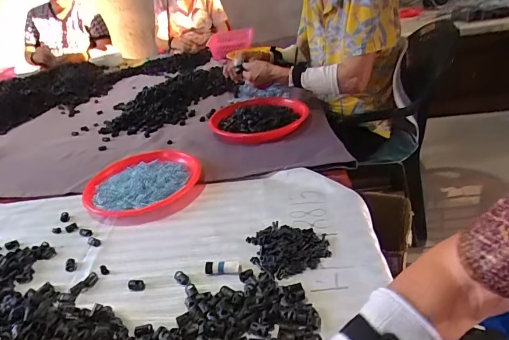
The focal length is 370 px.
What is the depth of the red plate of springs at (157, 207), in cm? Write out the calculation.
Edges: (81, 202), (202, 173)
Physical span ~ 24.4 cm
Apparent span = sqrt((202 - 81)**2 + (202 - 173)**2) = 124 px
Distance = focal length * physical span / apparent span = 370 * 24.4 / 124 = 72.8 cm
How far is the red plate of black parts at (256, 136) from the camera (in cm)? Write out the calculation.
Edges: (209, 128), (310, 111)
Physical span ~ 23.7 cm
Apparent span = sqrt((310 - 209)**2 + (128 - 111)**2) = 102 px
Distance = focal length * physical span / apparent span = 370 * 23.7 / 102 = 86.0 cm
